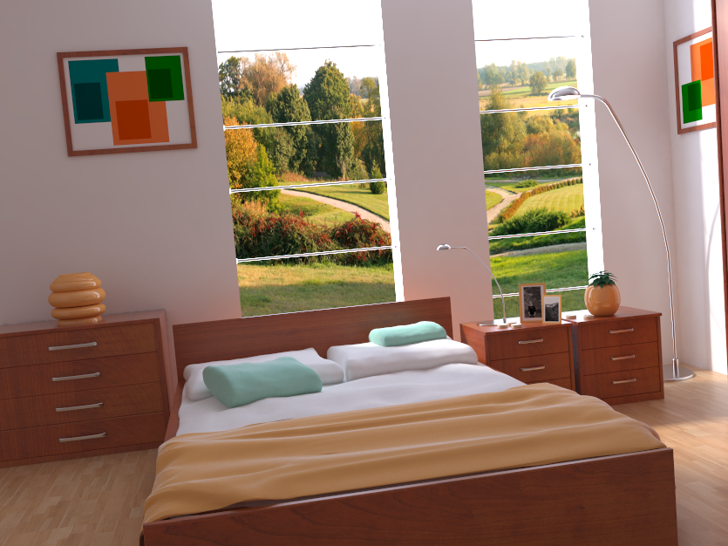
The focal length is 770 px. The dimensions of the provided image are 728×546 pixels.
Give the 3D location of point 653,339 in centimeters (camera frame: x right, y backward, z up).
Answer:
(141, -380, -33)

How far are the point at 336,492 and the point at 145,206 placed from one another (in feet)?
7.87

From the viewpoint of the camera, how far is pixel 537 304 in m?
3.81

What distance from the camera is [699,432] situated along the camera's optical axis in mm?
3245

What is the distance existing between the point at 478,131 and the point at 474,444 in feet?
8.12

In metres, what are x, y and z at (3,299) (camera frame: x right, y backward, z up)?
(-1.82, -3.86, -0.13)

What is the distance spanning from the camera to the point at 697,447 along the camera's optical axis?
3046 mm

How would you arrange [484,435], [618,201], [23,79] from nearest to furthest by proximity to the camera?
[484,435], [23,79], [618,201]

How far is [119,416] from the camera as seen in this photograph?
3.61 meters

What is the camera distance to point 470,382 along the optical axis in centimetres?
314

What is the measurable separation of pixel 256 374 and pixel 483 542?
132 cm

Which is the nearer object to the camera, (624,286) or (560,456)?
(560,456)

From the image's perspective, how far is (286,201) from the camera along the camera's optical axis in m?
6.20

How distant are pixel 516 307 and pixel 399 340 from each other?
296cm

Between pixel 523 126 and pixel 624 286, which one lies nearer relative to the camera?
pixel 624 286

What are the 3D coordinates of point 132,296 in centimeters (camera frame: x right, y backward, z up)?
(-120, -398, -12)

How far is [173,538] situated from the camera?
1889 millimetres

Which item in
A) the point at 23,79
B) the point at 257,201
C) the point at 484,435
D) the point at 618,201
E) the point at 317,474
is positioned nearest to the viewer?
the point at 317,474

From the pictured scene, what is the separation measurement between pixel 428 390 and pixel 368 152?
11.6 feet

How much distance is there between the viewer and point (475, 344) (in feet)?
12.3

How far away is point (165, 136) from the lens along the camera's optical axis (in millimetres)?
3974

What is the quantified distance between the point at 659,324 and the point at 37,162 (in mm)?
3188

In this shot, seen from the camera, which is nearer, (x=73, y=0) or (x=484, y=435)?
(x=484, y=435)
